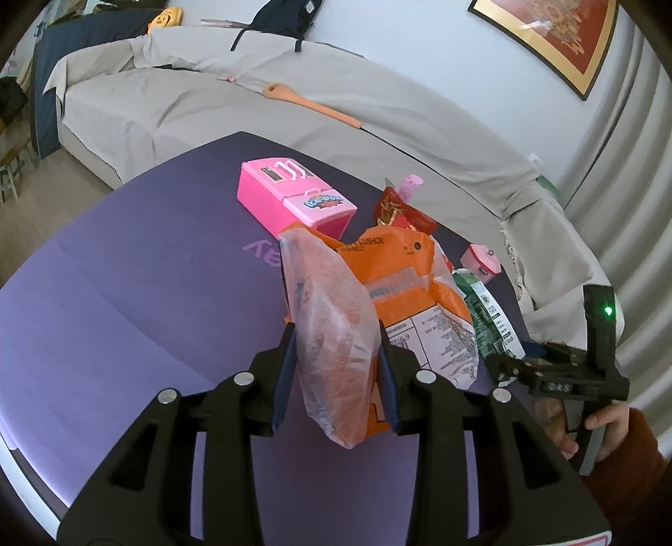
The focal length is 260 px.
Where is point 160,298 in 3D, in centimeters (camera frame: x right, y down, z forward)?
(-12.2, 2.2, 15.3)

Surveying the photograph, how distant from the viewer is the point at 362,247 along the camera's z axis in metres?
0.155

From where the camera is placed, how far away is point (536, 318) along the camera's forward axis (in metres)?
0.418

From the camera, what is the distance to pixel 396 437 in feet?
0.489

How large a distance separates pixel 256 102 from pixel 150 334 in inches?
34.07

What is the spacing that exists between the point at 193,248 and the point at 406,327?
0.176 m

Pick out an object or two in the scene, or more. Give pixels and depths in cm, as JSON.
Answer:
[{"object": "pink toy fridge", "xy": [290, 193], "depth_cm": 22.4}, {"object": "orange plastic bag", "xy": [336, 336], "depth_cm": 9.9}, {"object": "wooden spoon", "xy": [311, 103], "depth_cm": 83.4}, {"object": "beige cover", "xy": [252, 104], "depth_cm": 69.5}]

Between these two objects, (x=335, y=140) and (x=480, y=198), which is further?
(x=480, y=198)

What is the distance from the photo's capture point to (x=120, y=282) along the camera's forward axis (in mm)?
144

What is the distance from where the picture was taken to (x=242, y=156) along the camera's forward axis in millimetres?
343

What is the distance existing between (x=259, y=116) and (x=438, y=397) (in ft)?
2.490

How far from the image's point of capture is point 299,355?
0.104 meters

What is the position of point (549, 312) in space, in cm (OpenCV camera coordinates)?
(46.0, 9.4, 39.9)

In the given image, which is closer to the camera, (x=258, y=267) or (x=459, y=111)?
(x=258, y=267)

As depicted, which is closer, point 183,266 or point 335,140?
point 183,266

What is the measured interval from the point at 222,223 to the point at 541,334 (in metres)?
0.623

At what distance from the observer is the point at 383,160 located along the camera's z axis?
25.77 inches

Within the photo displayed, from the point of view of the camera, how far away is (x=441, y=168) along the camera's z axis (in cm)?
87.0
